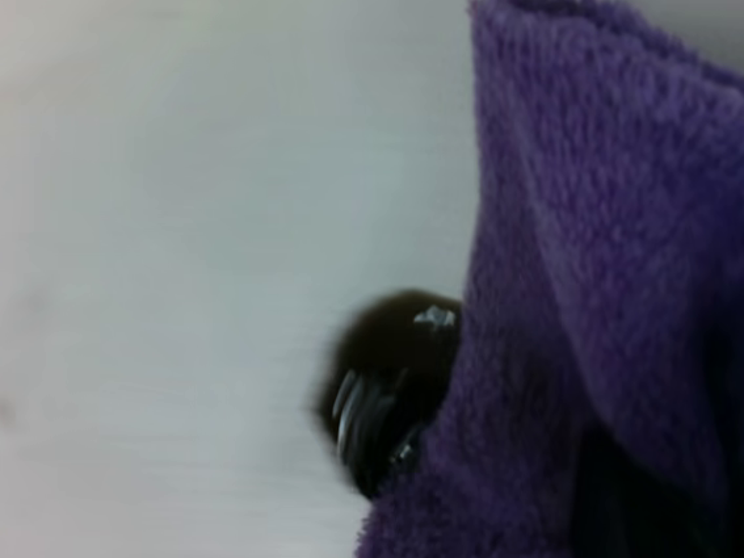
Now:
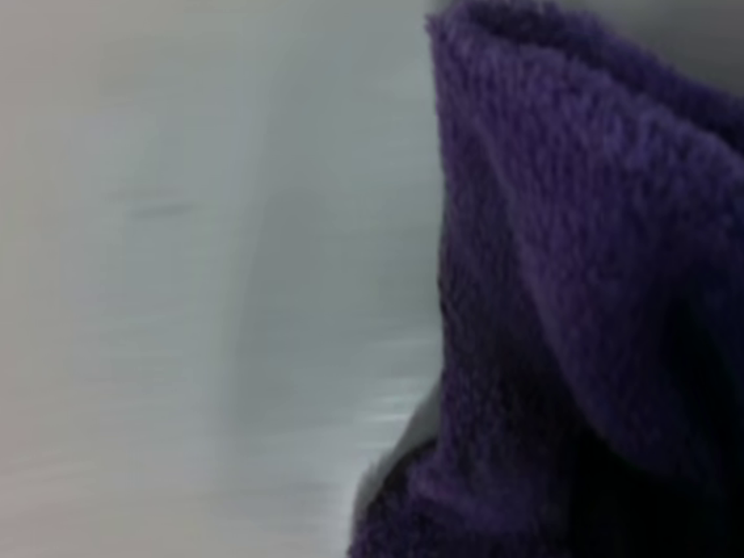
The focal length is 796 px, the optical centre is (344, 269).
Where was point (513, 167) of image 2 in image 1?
moved
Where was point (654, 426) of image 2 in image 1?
moved
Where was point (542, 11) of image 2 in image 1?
moved
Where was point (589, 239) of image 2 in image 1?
moved
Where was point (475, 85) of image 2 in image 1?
moved
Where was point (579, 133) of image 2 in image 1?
moved
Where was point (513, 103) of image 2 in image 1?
moved
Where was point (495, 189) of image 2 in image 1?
moved
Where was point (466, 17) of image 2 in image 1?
moved
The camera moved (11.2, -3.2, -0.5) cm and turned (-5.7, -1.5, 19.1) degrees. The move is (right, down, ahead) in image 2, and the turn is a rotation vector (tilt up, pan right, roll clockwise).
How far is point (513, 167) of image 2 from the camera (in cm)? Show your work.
Match in image 1: it moved, so can't triangulate
Estimated depth ~ 10.8 cm
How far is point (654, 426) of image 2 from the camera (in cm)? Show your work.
Match in image 1: it moved, so can't triangulate
Estimated depth ~ 10.6 cm
